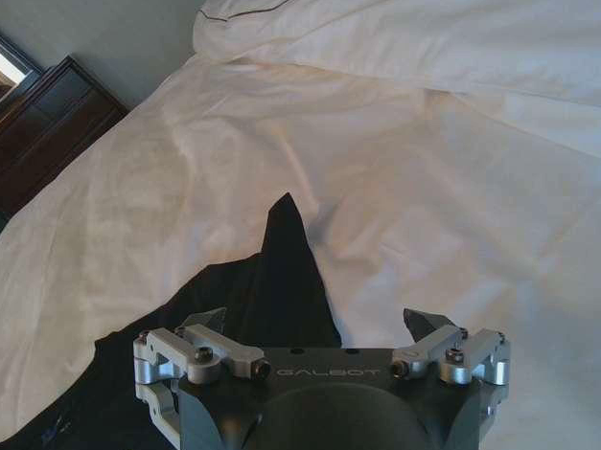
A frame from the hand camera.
sensor-to-sheet at pixel (407, 189) distance: 356 mm
larger camera distance the T-shirt at pixel (284, 275) or the spot at pixel (231, 131): The spot at pixel (231, 131)
the spot at pixel (97, 375) observed depth: 464 mm
distance between the spot at pixel (231, 131) and the T-shirt at pixel (284, 275): 373 mm
the spot at pixel (89, 12) depth value: 2769 mm
camera depth of the spot at pixel (473, 100): 364 mm
depth at the spot at pixel (517, 441): 202 mm
